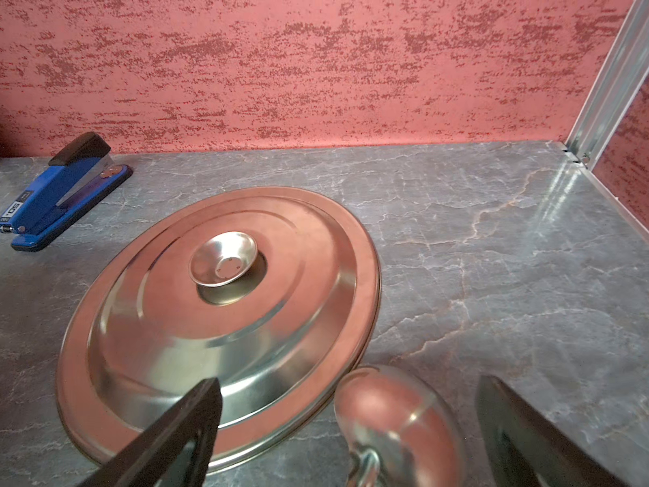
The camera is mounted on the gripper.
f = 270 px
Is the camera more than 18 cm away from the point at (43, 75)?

Yep.

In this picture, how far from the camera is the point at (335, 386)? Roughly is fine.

18 cm.

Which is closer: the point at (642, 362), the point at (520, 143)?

The point at (642, 362).

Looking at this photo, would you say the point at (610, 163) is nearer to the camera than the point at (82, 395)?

Nope.

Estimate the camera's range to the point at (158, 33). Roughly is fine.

37 cm.

